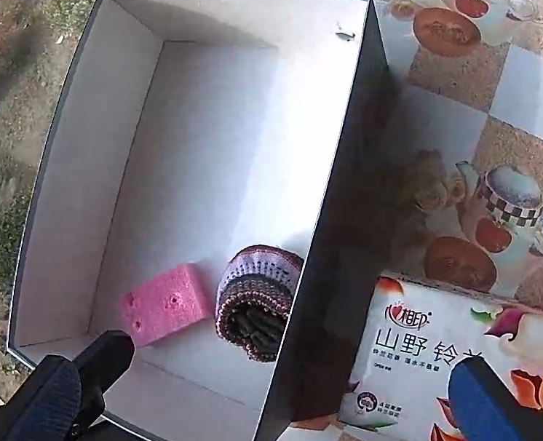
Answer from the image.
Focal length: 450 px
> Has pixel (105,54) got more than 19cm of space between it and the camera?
yes
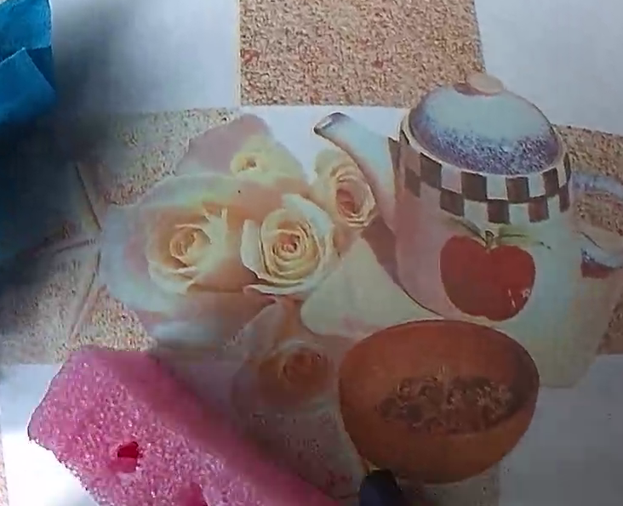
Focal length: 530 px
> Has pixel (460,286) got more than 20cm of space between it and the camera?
no
